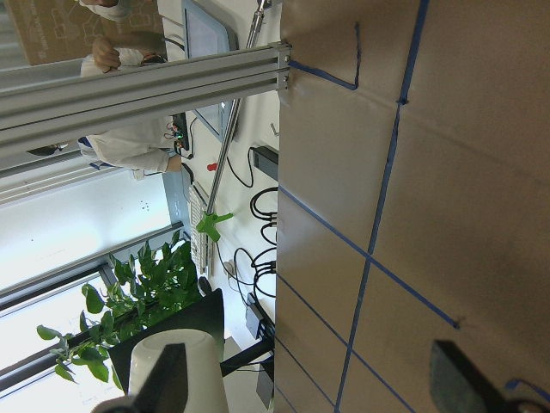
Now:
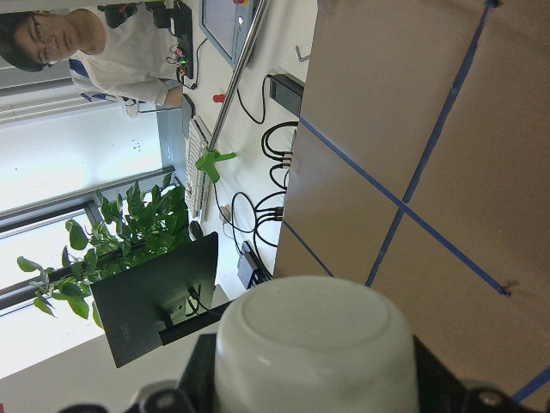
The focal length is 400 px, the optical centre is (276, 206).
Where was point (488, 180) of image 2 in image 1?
[426, 234]
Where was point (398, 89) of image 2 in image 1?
[348, 163]
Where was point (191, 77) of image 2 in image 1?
[187, 149]
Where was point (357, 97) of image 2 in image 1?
[320, 169]
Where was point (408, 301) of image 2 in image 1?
[388, 340]
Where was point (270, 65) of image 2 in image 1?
[252, 139]
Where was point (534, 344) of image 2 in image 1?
[487, 370]
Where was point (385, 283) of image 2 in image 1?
[367, 325]
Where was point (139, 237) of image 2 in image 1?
[153, 295]
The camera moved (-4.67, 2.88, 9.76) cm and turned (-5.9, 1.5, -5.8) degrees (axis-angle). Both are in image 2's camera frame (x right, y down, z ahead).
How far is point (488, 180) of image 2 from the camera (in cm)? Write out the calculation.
Match in image 1: (426, 234)
Lens distortion: small
With the camera's turn undone = (426, 234) rotated by (5.9, -1.5, 5.8) degrees = (412, 207)
Disparity in x = 412 − 488 = -76 px
Pixels from centre = 412 − 276 = 136 px
Depth = (focal length × move right − pixels from centre × move ahead) / disparity = (400 × (-4.67) − 136 × 9.76) / (-76) = (-1868 − 1327.36) / (-76) = -3195.36 / (-76) = 42.0 cm
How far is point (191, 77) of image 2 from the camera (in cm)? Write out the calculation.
Match in image 1: (187, 149)
Lens distortion: small
With the camera's turn undone = (187, 149) rotated by (5.9, -1.5, 5.8) degrees = (182, 96)
Disparity in y = 96 − 77 = 19 px
Pixels from centre = 96 − 206 = -110 px
Depth = (focal length × move down − pixels from centre × move ahead) / disparity = (400 × 2.88 − (-110) × 9.76) / 19 = (1152 − (-1073.6)) / 19 = 2225.6 / 19 = 117.1 cm
